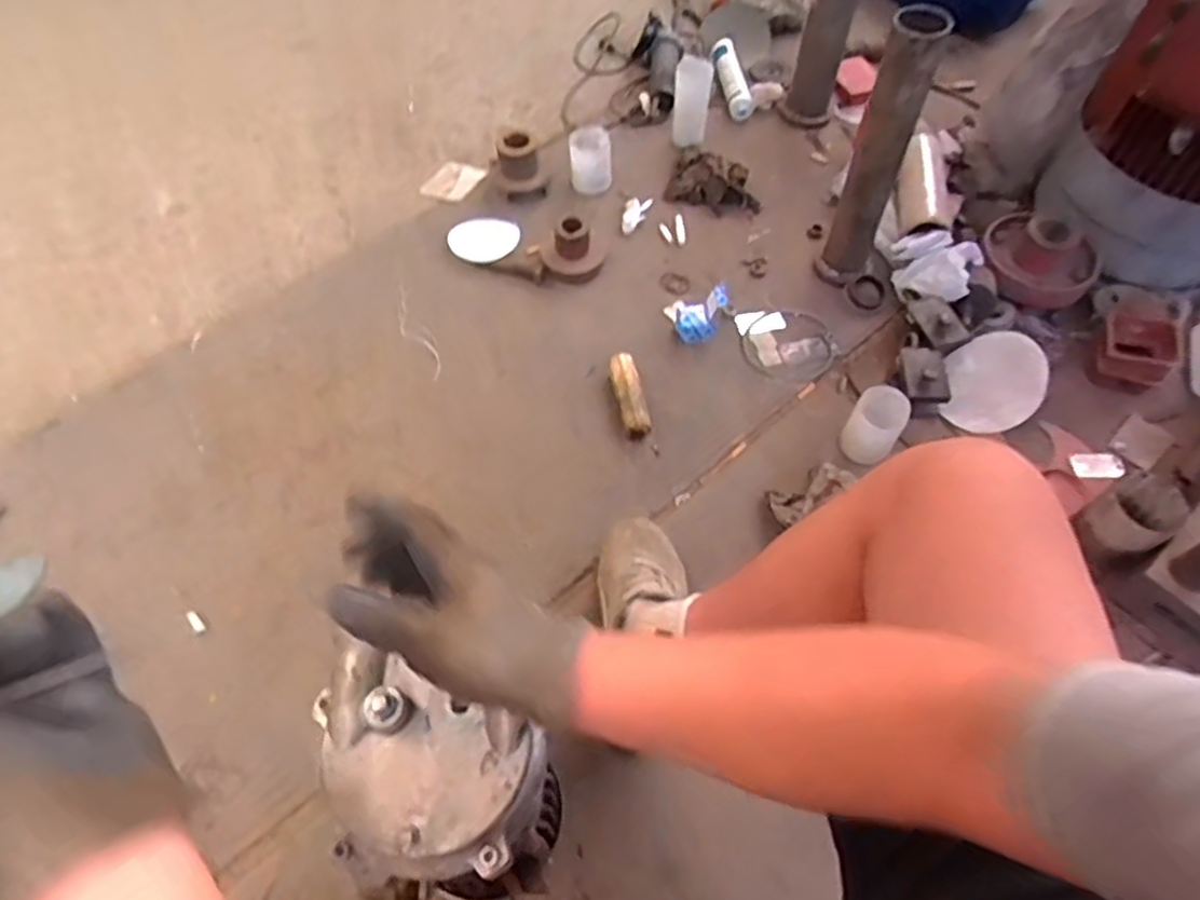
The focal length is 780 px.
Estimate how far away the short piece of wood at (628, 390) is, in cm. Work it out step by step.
Opposite edges: (617, 353), (641, 437)
Actual size ≈ 14.2 cm
Size in the image = sqrt((641 - 617)^2 + (437 - 353)^2) = 87 px
Distance from the camera = focal length * actual size / size in the image = 780 * 14.2 / 87 = 127.3 cm
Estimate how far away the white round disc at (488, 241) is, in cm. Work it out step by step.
Opposite edges: (446, 240), (520, 240)
Actual size ≈ 14.0 cm
Size in the image = 520 - 446 = 74 px
Distance from the camera = focal length * actual size / size in the image = 780 * 14.0 / 74 = 147.6 cm
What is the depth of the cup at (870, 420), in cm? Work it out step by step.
Opposite edges: (896, 388), (852, 462)
Actual size ≈ 12.9 cm
Size in the image = sqrt((896 - 852)^2 + (462 - 388)^2) = 86 px
Distance from the camera = focal length * actual size / size in the image = 780 * 12.9 / 86 = 117.0 cm
